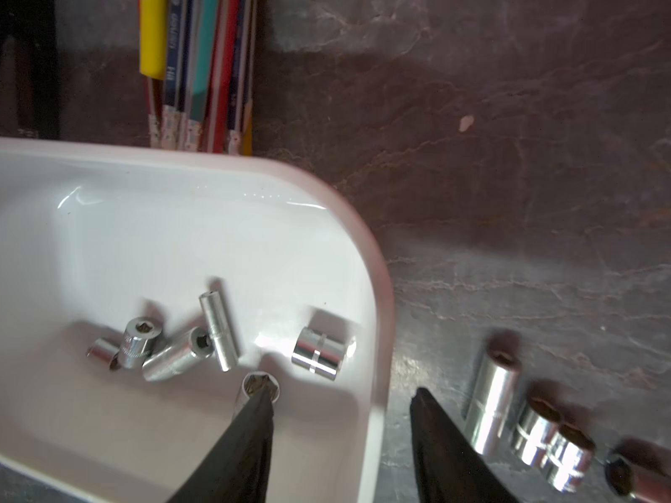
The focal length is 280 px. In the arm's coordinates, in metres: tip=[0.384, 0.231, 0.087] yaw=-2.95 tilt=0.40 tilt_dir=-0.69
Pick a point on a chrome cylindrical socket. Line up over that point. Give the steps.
Chrome cylindrical socket: pixel (190, 348)
Where the gripper would land: (370, 324)
Error right in the image ≈ -0.110 m
Error up in the image ≈ -0.022 m
Image right, in the arm's axes = (cos(yaw), sin(yaw)) = (cos(-2.95), sin(-2.95)) = (-0.982, -0.190)
Image up, in the arm's axes = (-sin(yaw), cos(yaw)) = (0.190, -0.982)
Move = error right × image right + error up × image up = -0.110 × (-0.982, -0.190) + (-0.022) × (0.190, -0.982) = (0.104, 0.043) m
New position = tip + move = (0.384, 0.231) + (0.104, 0.043) = (0.488, 0.274) m
Distance to move = √(0.104² + 0.043²) = 0.113 m
Lined up already (within 0.02 m)? 0.113 ≥ 0.02, so no
